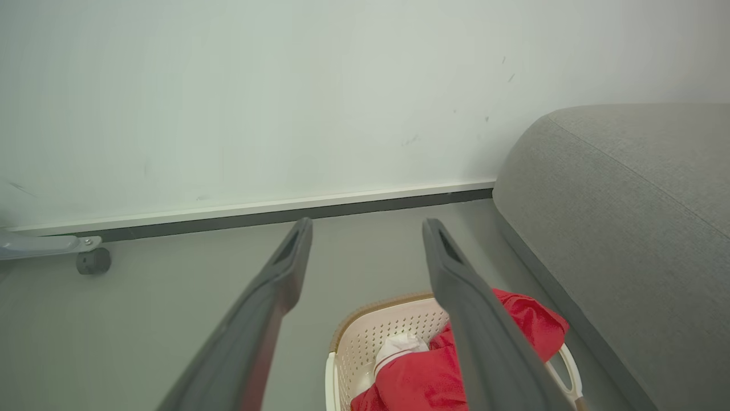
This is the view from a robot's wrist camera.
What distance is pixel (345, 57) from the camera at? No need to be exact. 51 cm
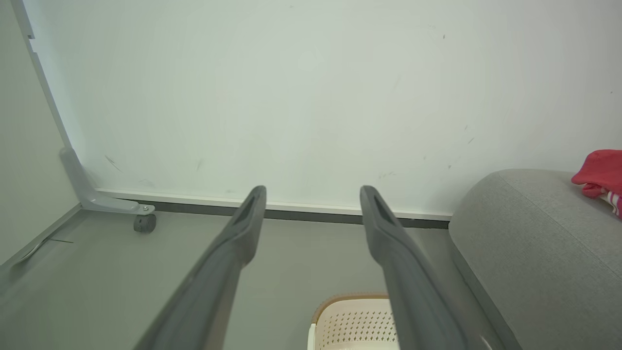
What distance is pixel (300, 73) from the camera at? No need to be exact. 58 cm
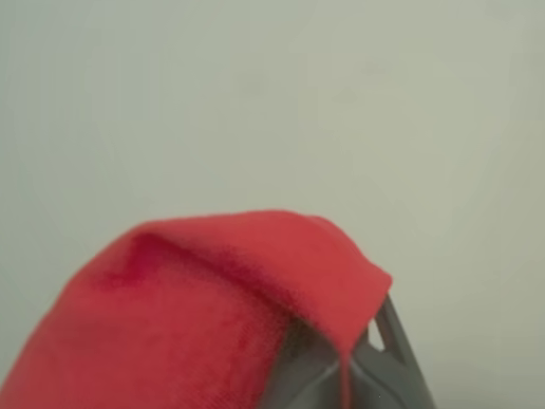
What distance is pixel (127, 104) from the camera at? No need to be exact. 64 cm
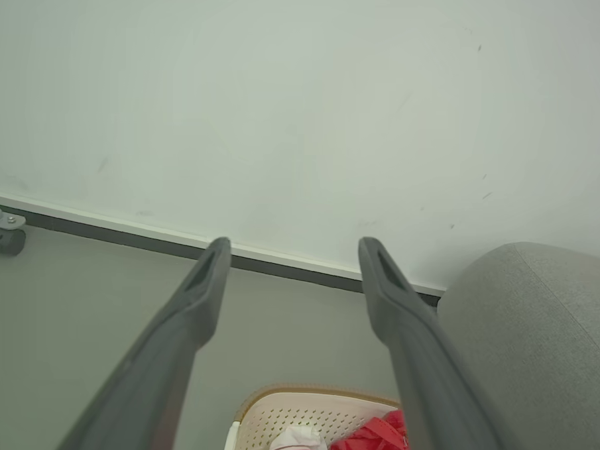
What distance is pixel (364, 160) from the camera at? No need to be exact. 65 cm
